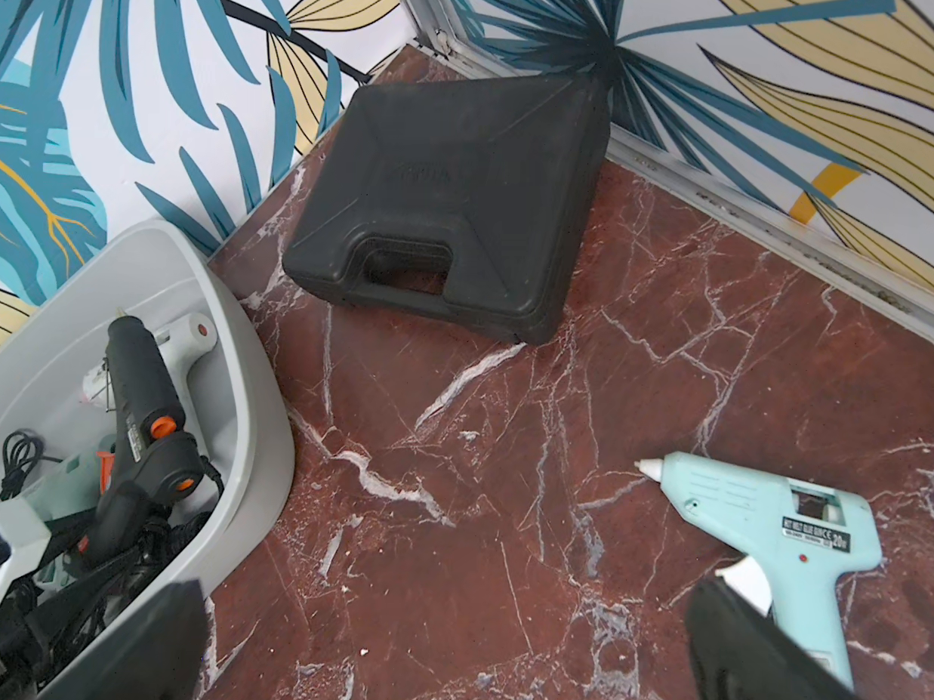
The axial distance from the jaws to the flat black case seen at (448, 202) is 12 inches.
